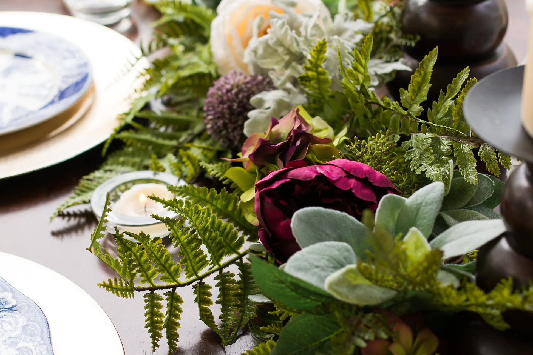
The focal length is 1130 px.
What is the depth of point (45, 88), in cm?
121.0
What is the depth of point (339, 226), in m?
0.773
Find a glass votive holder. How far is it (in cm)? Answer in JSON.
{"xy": [136, 202], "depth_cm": 101.6}
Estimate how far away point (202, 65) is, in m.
1.132
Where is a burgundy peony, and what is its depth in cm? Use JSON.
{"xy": [314, 192], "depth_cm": 82.3}
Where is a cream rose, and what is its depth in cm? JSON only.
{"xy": [246, 16], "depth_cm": 107.9}
